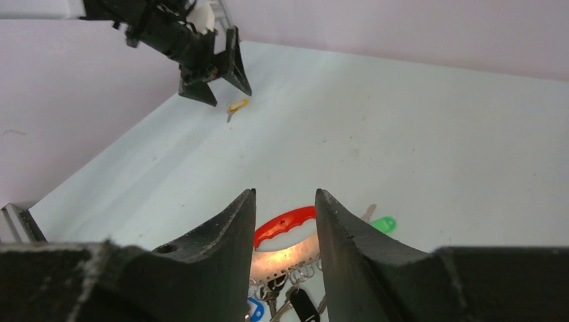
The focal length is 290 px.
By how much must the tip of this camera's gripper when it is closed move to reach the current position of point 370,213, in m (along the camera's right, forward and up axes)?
(0.116, 0.252, -0.054)

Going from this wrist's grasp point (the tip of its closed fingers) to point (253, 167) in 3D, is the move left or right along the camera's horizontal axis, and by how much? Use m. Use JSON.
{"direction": "left", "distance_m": 0.059}

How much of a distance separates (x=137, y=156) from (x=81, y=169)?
0.148m

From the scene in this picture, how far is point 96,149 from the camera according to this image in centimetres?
74.6

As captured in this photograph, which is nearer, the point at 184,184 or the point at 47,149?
the point at 184,184

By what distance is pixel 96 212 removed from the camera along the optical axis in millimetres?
552

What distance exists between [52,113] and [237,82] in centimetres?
47.3

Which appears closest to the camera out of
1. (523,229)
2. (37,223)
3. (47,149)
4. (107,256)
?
(107,256)

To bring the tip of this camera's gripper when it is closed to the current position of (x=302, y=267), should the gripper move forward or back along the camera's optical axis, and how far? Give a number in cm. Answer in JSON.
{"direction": "forward", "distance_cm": 22.5}

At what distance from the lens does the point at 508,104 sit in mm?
459

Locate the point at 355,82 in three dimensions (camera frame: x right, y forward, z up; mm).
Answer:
(145, 604, 166)

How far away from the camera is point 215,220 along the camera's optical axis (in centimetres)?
10.1

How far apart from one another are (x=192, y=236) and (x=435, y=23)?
0.603 metres

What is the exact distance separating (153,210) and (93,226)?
0.410 feet

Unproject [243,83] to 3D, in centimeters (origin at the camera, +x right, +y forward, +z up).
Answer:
(-7.9, 52.5, 14.3)

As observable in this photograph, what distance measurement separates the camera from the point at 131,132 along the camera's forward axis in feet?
2.328

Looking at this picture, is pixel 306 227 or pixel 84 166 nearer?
pixel 306 227

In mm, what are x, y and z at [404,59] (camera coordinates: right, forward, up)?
(252, 613, 220)

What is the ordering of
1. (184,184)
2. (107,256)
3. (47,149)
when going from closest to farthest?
(107,256) < (184,184) < (47,149)

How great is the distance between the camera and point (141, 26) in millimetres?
401

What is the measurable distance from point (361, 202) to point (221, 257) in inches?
14.49

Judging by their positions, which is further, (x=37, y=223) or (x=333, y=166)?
(x=37, y=223)

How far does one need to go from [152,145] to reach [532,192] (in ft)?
2.232

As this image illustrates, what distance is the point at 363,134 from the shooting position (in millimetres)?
502

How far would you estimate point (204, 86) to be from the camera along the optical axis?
1.863 feet

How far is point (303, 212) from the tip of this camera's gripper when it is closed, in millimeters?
283

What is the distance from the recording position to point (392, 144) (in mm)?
472
